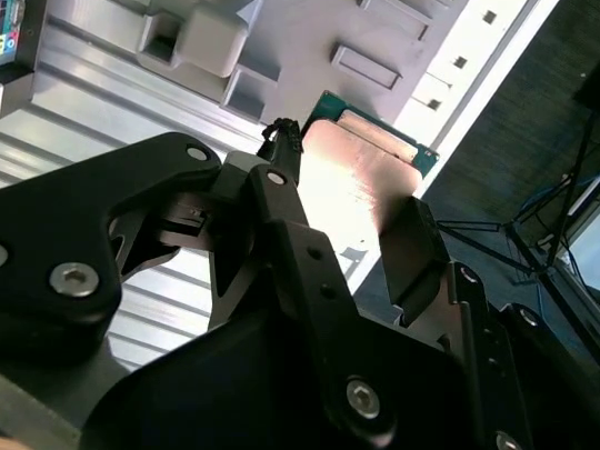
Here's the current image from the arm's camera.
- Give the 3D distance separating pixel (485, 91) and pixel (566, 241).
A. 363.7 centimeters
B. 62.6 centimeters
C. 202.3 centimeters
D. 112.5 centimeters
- D
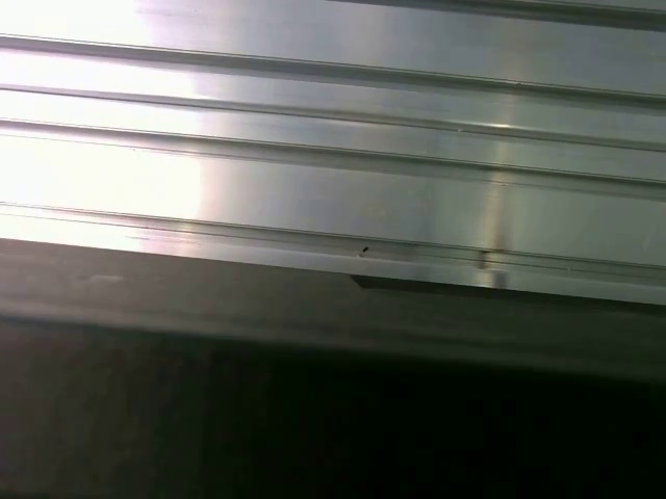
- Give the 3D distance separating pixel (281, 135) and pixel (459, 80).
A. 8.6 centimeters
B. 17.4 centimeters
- A
